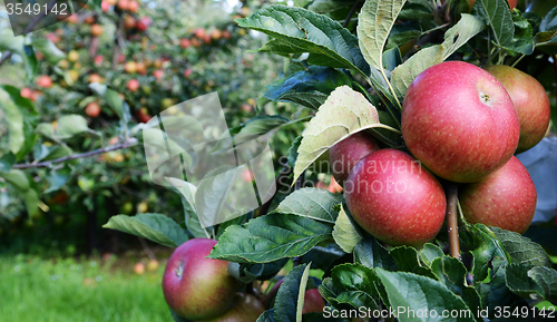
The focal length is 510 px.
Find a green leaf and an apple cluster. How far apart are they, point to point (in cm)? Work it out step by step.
Green leaf: at (310, 36), depth ≈ 29.6 cm
Apple cluster: at (448, 153), depth ≈ 26.3 cm
Gap in the image plane ≈ 9.6 cm
Depth gap = 29.6 − 26.3 = 3.3 cm
Total distance = √(gap in the image plane² + depth gap²) = √(9.6² + 3.3²) = 10.2 cm
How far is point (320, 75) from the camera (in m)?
0.34
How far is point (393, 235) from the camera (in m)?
0.28
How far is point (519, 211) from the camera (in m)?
0.28
